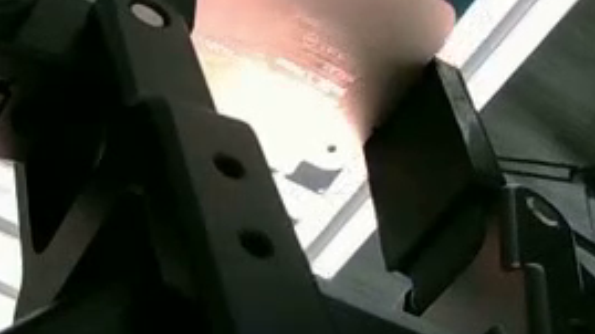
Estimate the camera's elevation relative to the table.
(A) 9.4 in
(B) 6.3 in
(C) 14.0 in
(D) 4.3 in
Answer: (C)
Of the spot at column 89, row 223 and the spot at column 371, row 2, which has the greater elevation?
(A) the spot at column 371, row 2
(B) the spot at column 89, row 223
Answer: (B)
